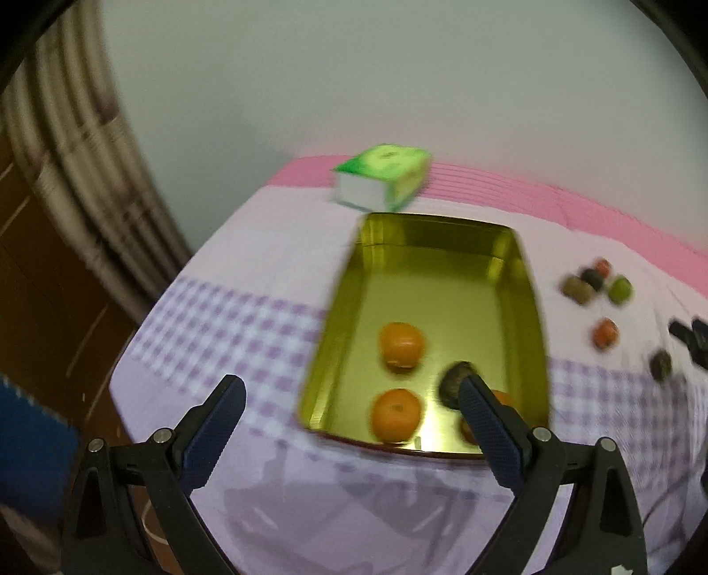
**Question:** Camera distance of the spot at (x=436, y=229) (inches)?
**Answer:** Close to 11.5 inches.

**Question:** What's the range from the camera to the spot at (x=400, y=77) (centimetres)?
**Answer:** About 36.5 centimetres from the camera.

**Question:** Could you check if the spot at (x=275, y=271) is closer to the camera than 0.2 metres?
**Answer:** no

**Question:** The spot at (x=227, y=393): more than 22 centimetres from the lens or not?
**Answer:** no

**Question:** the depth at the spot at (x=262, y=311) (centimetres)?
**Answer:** Around 28.4 centimetres.

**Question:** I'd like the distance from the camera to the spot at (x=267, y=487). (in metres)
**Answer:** About 0.172 metres from the camera.

